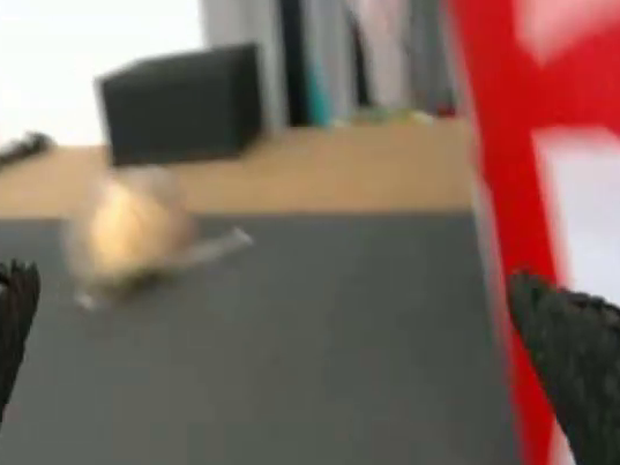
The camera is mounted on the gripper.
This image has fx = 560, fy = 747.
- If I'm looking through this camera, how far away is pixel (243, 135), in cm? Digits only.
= 73.9
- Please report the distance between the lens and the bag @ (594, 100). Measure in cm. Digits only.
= 17.1
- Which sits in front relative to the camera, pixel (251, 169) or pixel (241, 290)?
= pixel (241, 290)
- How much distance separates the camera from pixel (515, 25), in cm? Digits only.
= 19.0
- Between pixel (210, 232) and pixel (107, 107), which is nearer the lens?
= pixel (210, 232)
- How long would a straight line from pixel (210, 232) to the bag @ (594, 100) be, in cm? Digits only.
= 43.0
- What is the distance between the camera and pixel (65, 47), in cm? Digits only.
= 89.6
